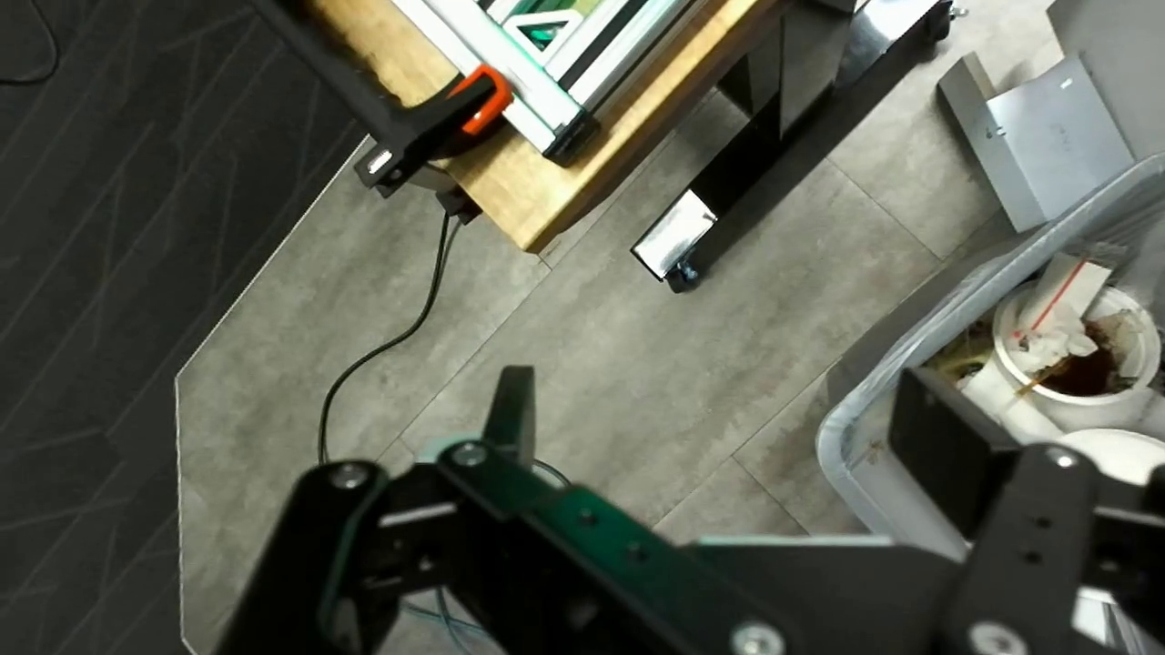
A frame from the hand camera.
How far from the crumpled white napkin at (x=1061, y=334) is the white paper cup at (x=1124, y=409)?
Somewhere around 9.6 cm.
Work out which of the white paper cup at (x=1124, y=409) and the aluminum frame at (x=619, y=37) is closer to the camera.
That would be the aluminum frame.
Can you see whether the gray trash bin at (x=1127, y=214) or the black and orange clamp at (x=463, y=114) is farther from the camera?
That would be the gray trash bin.
